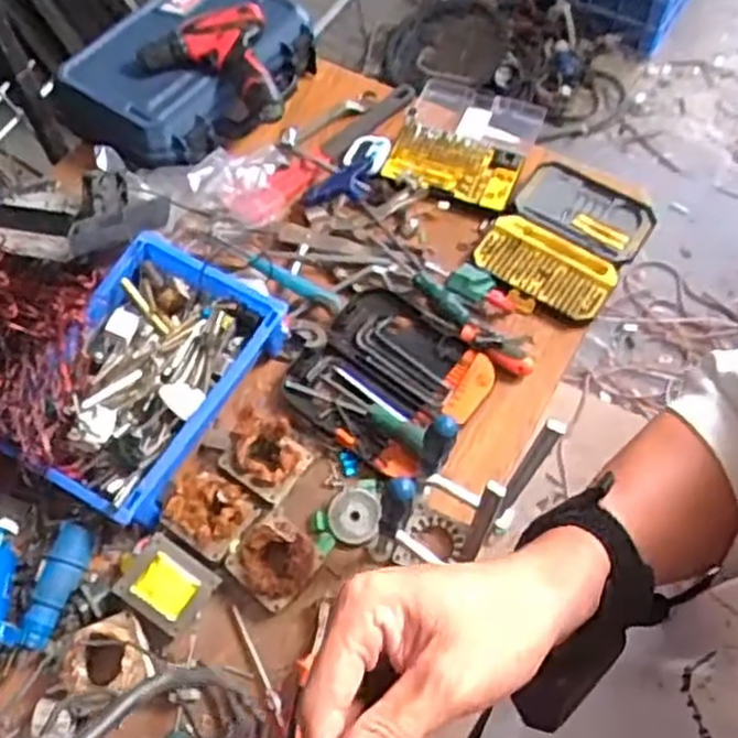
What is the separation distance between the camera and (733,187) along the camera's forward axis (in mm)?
2440

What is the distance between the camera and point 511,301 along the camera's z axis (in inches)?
41.78

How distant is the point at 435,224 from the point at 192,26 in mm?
461

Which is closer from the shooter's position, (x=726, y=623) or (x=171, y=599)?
(x=726, y=623)

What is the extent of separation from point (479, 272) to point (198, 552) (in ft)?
1.682

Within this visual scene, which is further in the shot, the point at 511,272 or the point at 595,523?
the point at 511,272

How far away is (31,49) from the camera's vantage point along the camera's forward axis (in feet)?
7.054

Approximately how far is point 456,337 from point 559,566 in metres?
0.707

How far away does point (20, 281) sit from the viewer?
0.859 meters

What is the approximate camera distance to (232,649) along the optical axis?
0.837 meters

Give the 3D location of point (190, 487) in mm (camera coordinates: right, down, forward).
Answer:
(-200, 132, 866)

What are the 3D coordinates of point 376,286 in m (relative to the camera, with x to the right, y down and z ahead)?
(0.010, -0.114, 1.075)

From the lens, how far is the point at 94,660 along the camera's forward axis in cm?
79.6

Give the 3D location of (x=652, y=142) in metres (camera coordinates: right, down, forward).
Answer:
(0.947, -0.756, 2.587)

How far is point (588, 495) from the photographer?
1.199 feet

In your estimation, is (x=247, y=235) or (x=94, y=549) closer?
(x=94, y=549)

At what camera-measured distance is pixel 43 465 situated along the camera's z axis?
2.719 feet

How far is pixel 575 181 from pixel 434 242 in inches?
9.73

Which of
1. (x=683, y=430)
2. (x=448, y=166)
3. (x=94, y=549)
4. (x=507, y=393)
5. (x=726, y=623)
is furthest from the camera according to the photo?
(x=448, y=166)

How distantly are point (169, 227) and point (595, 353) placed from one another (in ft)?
4.047

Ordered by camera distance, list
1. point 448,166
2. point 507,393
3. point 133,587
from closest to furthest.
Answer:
point 133,587, point 507,393, point 448,166

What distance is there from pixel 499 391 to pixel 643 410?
1.001 meters

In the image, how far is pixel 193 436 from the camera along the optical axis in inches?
35.10
